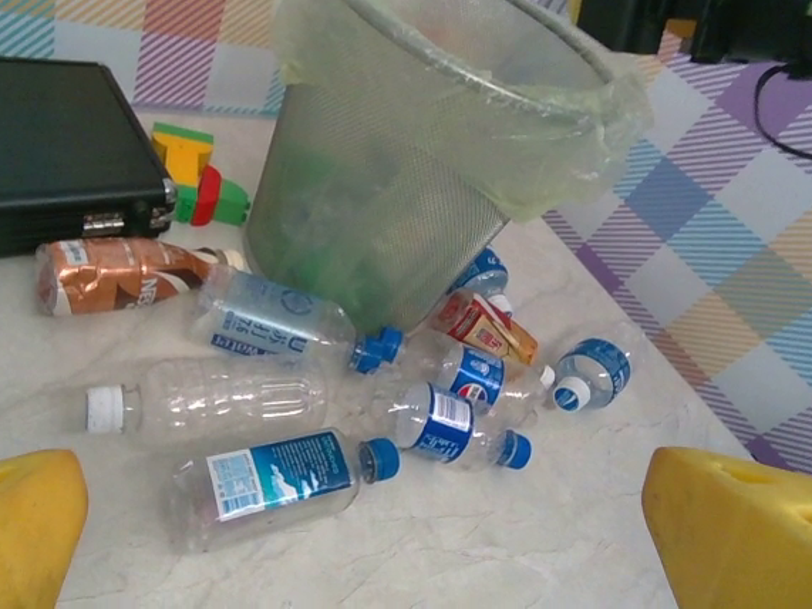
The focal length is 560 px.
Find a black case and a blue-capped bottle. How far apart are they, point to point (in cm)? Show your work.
Black case: at (33, 152), depth ≈ 44.6 cm
Blue-capped bottle: at (248, 316), depth ≈ 43.5 cm
Gap in the image plane ≈ 21.9 cm
Depth gap = 44.6 - 43.5 = 1.1 cm
Total distance = √(gap in the image plane² + depth gap²) = √(21.9² + 1.1²) = 21.9 cm
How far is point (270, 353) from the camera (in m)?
0.447
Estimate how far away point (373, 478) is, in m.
0.407
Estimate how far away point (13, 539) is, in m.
0.075
